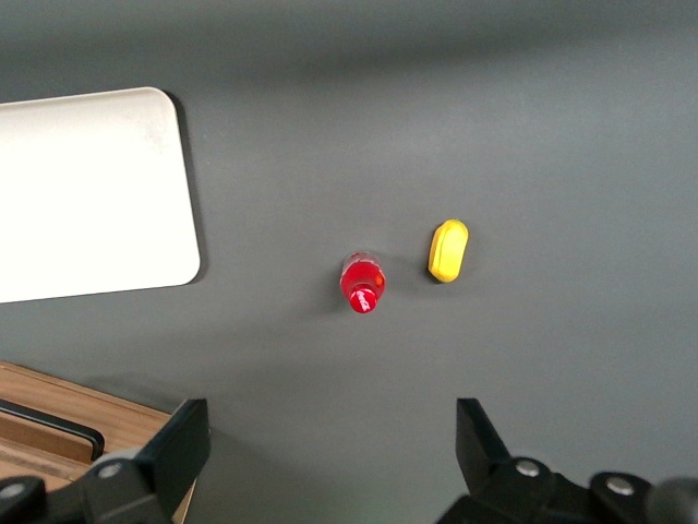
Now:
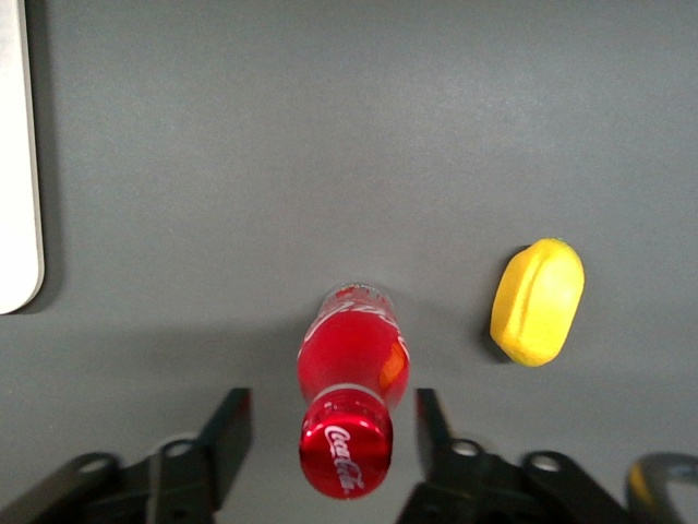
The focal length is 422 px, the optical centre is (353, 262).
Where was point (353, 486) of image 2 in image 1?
[366, 308]
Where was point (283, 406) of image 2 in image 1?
[329, 315]
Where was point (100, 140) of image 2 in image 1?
[224, 191]
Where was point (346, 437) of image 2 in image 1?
[363, 294]
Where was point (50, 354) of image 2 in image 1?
[209, 301]
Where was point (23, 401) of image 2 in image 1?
[198, 326]
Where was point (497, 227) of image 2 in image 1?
[428, 215]
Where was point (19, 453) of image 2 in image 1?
[199, 352]
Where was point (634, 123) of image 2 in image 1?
[492, 156]
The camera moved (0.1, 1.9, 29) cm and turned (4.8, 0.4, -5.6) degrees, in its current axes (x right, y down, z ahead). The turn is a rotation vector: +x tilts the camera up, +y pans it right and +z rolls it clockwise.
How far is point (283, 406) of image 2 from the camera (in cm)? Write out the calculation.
Match in image 1: (329, 315)
Lens distortion: small
With the camera's turn undone = (329, 315) rotated by (-4.8, -0.4, 5.6) degrees = (319, 349)
Disparity in y = 349 - 406 = -57 px
Pixels from centre = 349 - 262 = 87 px
Depth = (focal length * move down - pixels from centre * move ahead) / disparity = (422 * 1.9 - 87 * 29) / (-57) = (801.8 - 2523) / (-57) = -1721.2 / (-57) = 30.2 cm
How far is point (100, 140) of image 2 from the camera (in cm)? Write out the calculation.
Match in image 1: (224, 191)
Lens distortion: small
With the camera's turn undone = (224, 191) rotated by (-4.8, -0.4, 5.6) degrees = (228, 215)
Disparity in x = 228 - 100 = 128 px
Pixels from centre = 228 - 353 = -125 px
Depth = (focal length * move right - pixels from centre * move ahead) / disparity = (422 * 0.1 - (-125) * 29) / 128 = (42.2 - (-3625)) / 128 = 3667.2 / 128 = 28.6 cm
